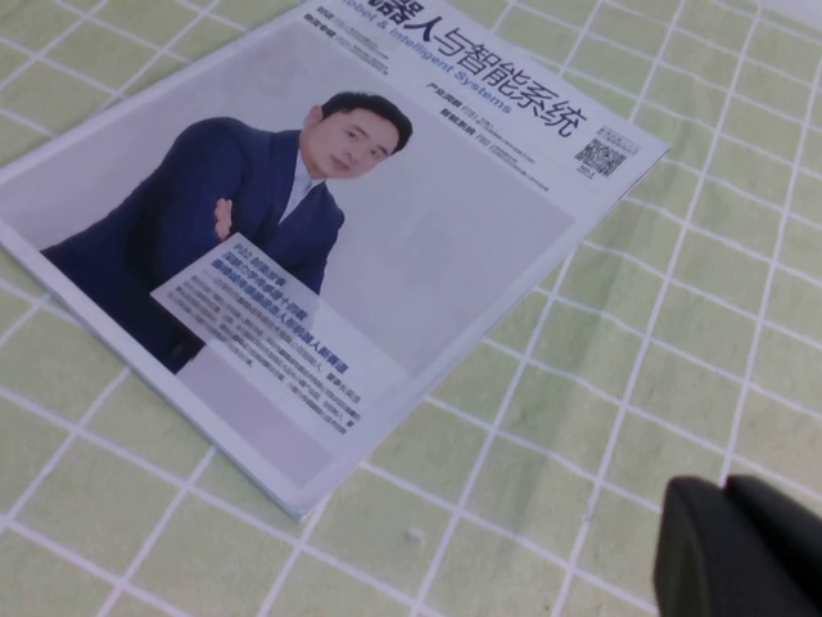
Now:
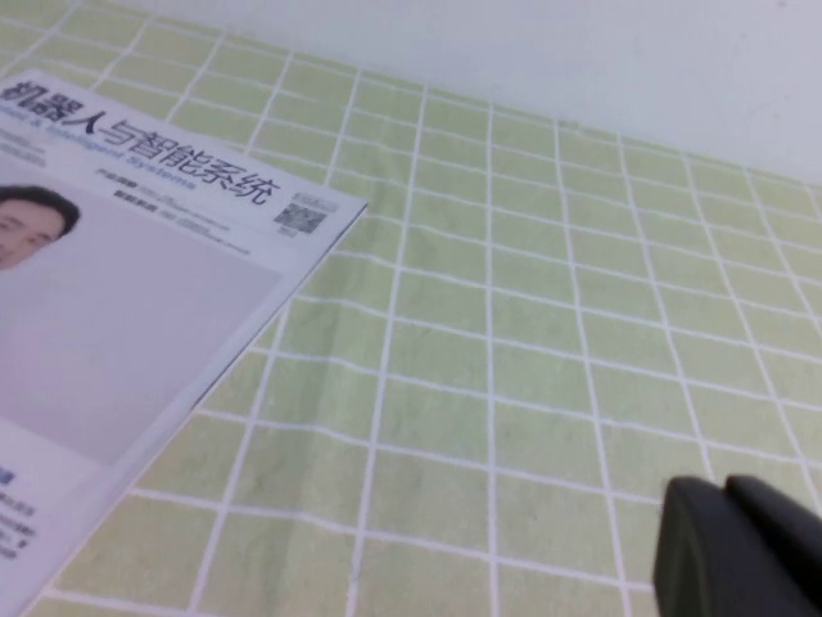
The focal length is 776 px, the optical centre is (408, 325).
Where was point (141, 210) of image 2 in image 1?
[462, 131]
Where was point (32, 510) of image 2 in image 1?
[358, 398]
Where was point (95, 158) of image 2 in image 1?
[429, 70]
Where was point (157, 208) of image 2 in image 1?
[475, 132]
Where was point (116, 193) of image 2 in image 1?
[442, 111]
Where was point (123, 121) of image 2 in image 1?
[456, 29]
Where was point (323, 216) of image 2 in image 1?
[622, 158]
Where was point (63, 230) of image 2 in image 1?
[397, 146]
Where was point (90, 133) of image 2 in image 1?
[427, 40]
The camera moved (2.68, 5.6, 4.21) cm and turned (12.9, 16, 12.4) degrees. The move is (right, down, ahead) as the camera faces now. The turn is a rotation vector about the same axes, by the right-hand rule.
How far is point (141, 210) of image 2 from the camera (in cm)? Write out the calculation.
Same point in image 1: (462, 131)
Lens distortion: small
With the camera's turn undone = (462, 131) rotated by (-12.9, -16, -12.4) degrees = (221, 323)
Parallax in y = 323 - 210 = 113 px
Pixels from centre = 323 - 325 = -2 px
Depth = (focal length · move down - pixels from centre · move ahead) / parallax = (776 · 5.6 - (-2) · 4.21) / 113 = (4345.6 - (-8.42)) / 113 = 4354.02 / 113 = 38.5 cm
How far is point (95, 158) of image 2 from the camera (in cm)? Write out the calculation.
Same point in image 1: (429, 70)
Lens distortion: small
With the camera's turn undone = (429, 70) rotated by (-12.9, -16, -12.4) degrees = (176, 272)
Parallax in y = 272 - 158 = 114 px
Pixels from centre = 272 - 325 = -53 px
Depth = (focal length · move down - pixels from centre · move ahead) / parallax = (776 · 5.6 - (-53) · 4.21) / 114 = (4345.6 - (-223.13)) / 114 = 4568.73 / 114 = 40.1 cm
